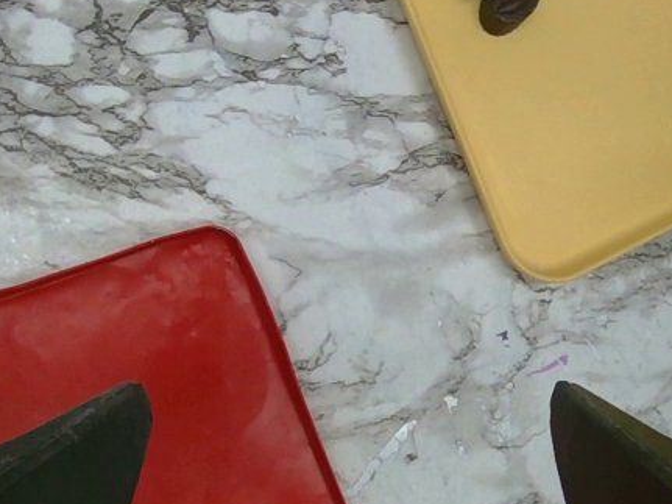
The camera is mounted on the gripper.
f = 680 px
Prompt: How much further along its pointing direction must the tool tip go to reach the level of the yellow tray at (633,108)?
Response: ~24.8 cm

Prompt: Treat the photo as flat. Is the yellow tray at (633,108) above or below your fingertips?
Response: Above

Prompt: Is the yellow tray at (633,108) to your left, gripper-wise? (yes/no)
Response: No

